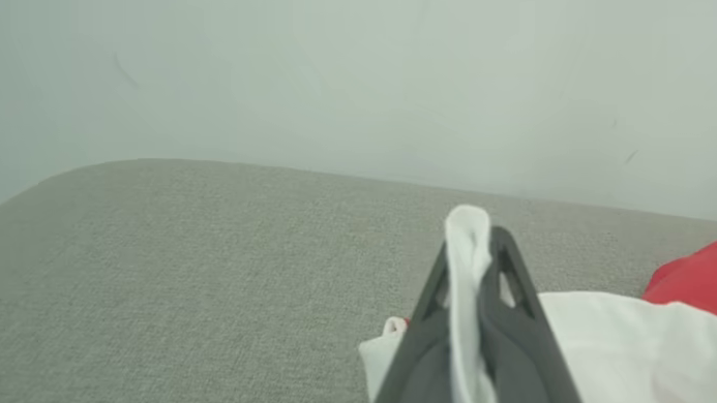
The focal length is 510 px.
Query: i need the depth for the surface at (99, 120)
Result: 62.2 cm
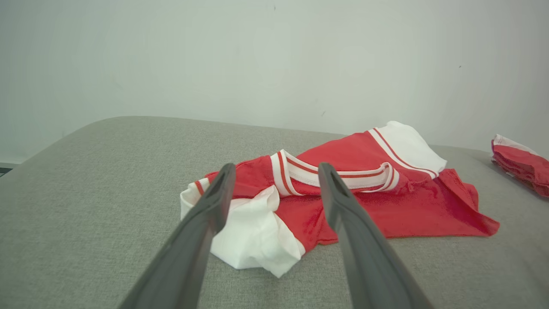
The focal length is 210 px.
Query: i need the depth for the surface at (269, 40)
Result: 51.9 cm
